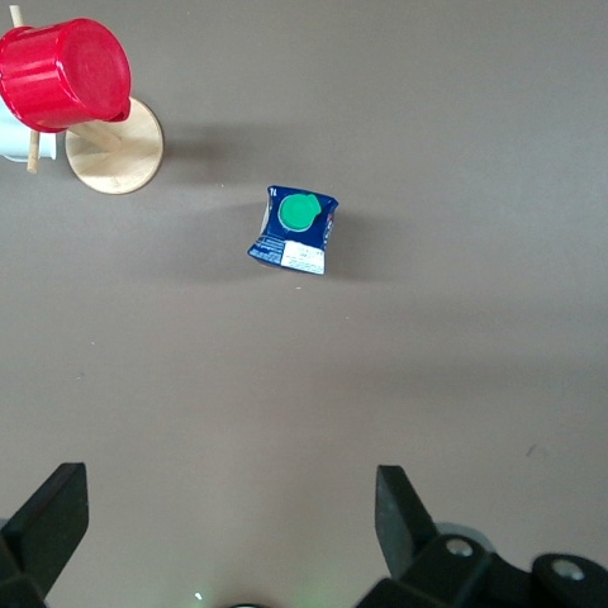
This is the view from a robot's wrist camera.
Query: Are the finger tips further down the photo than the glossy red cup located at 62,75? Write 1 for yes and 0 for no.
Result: 1
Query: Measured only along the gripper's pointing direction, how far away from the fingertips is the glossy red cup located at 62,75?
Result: 18.4 cm
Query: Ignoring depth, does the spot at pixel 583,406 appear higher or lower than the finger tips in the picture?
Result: higher
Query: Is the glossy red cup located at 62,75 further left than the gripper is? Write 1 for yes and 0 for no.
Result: 1
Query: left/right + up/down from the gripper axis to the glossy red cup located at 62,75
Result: left by 12.5 cm and up by 20.6 cm
